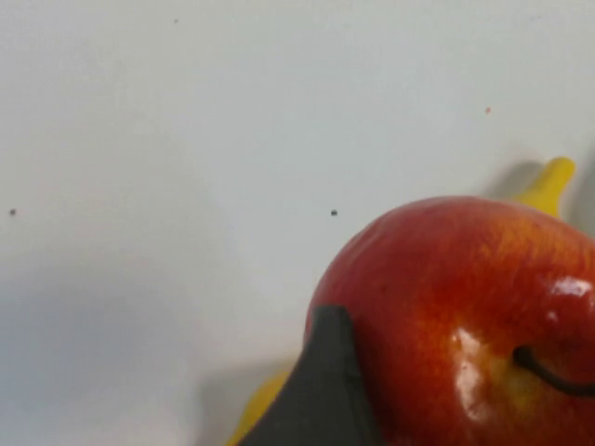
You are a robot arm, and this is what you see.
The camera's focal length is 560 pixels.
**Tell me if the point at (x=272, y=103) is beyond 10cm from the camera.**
yes

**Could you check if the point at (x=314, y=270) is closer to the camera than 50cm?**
yes

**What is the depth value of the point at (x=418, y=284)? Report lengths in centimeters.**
9.4cm

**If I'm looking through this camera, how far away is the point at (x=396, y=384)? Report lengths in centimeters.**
9.0cm

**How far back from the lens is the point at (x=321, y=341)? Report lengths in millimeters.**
95mm

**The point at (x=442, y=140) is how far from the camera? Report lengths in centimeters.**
30.1cm

